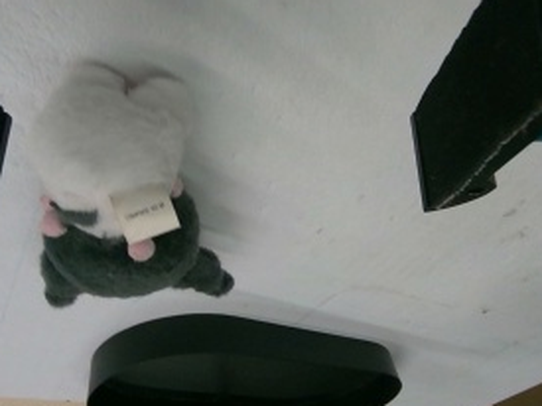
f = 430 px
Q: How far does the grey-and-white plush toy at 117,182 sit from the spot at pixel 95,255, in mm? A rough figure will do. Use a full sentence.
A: A straight line from the spot at pixel 95,255 to the grey-and-white plush toy at 117,182 would be 45 mm long.
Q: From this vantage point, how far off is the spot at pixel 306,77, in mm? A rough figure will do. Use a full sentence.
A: The spot at pixel 306,77 sits 178 mm from the camera.
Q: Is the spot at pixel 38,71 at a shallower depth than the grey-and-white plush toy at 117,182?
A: nope
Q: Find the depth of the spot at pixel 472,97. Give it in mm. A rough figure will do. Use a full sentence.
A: Along the camera's viewing axis, the spot at pixel 472,97 is 72 mm out.
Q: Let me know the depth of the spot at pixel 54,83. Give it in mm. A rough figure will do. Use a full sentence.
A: From the lens, the spot at pixel 54,83 is about 161 mm away.
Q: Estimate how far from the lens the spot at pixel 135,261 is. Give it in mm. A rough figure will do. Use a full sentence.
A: The spot at pixel 135,261 appears at a camera distance of 162 mm.
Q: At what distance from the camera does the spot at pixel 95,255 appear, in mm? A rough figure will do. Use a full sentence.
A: From the lens, the spot at pixel 95,255 is about 162 mm away.
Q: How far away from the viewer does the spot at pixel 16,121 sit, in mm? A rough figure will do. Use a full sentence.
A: The picture puts the spot at pixel 16,121 at a depth of 169 mm.
